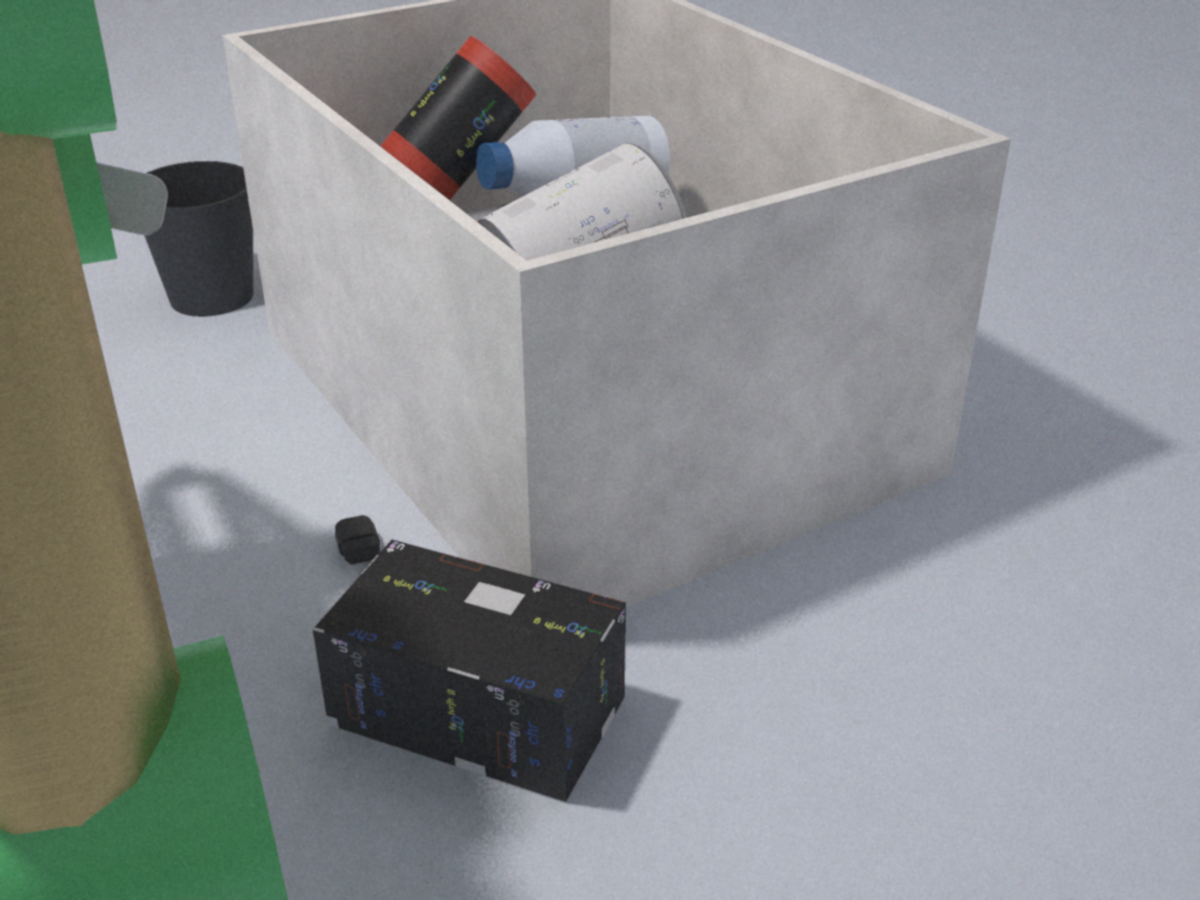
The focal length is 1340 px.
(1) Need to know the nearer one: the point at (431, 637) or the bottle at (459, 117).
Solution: The point at (431, 637)
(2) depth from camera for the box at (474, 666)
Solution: 0.605 m
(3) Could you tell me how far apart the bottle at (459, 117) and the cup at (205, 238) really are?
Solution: 0.225 m
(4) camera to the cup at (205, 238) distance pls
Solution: 0.969 m
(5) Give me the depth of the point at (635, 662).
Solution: 0.700 m
